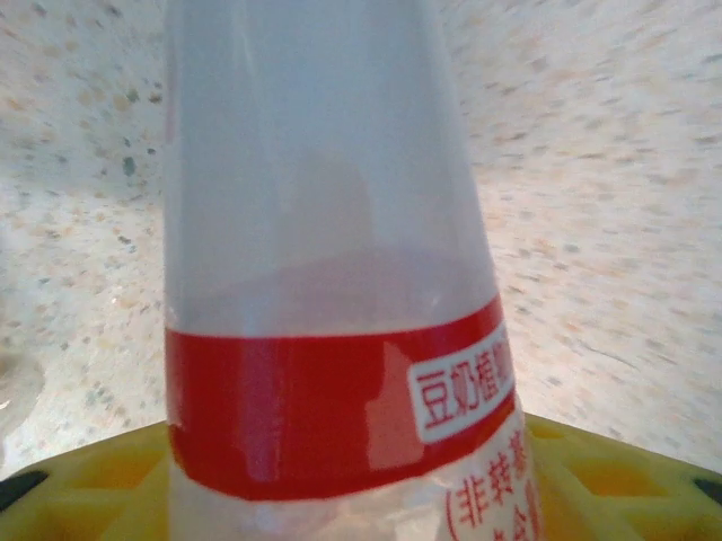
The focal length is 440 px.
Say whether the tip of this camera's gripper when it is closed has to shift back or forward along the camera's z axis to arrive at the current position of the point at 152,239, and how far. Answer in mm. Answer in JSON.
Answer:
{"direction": "forward", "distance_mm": 41}

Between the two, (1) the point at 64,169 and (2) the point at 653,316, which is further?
(2) the point at 653,316

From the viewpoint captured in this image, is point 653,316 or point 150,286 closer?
point 150,286

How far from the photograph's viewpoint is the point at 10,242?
0.427 feet

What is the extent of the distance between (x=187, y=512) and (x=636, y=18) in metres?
0.173

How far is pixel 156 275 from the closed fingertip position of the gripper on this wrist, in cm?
8.5

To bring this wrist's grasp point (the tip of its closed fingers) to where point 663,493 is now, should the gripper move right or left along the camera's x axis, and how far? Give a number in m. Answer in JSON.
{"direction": "right", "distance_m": 0.040}

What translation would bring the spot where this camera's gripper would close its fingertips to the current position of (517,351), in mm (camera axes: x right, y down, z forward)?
(54, -5, 63)

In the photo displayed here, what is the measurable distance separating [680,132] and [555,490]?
0.138 metres

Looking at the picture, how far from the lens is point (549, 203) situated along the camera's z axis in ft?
0.475

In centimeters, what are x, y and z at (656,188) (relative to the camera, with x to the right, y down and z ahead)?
(10.0, -2.8, 14.8)

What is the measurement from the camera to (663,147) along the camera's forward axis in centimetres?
14.5

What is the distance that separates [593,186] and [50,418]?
197 millimetres

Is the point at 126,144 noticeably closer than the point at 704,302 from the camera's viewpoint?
Yes

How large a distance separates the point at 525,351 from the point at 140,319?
0.131 m

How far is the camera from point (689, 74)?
140 mm

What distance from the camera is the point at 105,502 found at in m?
0.057

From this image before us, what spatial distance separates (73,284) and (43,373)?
3.2 cm

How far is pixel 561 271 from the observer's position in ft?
0.495

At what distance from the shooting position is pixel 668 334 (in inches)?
6.34

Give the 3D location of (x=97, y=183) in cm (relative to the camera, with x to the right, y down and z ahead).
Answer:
(-7.8, -2.6, 12.9)

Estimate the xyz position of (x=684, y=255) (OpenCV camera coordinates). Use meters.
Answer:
(0.115, -0.005, 0.154)

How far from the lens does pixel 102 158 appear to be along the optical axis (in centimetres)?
12.8

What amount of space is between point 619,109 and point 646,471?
11.9cm

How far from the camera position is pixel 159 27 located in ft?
0.398
